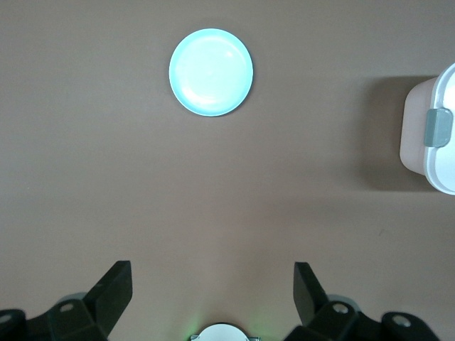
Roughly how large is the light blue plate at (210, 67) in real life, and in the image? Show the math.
Physical size ≈ 18.6 cm
Edge pixels: (211, 28), (211, 116)
Size in pixels = 116 - 28 = 88 px
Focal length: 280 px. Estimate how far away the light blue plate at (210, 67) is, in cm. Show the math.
Depth = focal length * physical size / size in pixels = 280 * 18.6 / 88 = 59.2 cm
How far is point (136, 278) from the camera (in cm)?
71.8
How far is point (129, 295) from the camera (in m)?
0.150
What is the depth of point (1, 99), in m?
0.657
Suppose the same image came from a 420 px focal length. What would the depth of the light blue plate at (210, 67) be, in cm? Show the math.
Depth = focal length * physical size / size in pixels = 420 * 18.6 / 88 = 88.8 cm
